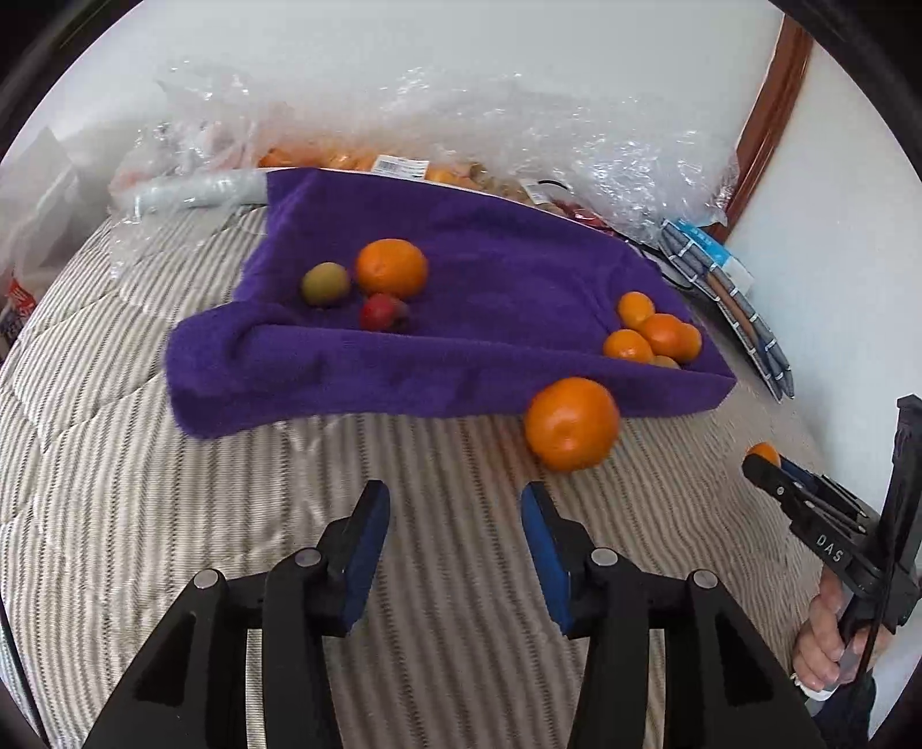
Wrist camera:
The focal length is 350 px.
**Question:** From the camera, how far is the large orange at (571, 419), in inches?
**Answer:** 5.5 in

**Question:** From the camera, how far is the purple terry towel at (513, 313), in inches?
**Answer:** 8.8 in

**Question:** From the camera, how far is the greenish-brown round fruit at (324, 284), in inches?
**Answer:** 6.5 in

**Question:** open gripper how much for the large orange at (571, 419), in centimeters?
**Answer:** 4.3 cm

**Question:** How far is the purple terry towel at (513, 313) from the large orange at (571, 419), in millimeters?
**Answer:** 106 mm

